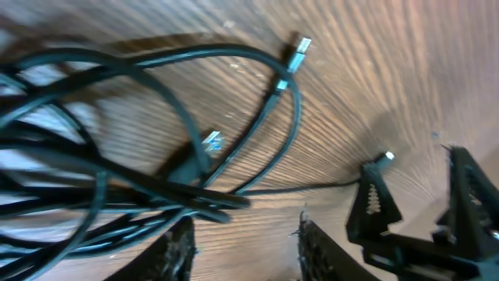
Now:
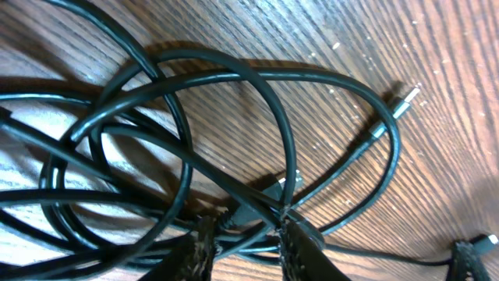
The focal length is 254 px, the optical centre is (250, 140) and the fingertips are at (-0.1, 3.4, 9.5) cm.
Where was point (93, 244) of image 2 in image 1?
[25, 250]
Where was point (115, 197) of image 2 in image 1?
[34, 205]
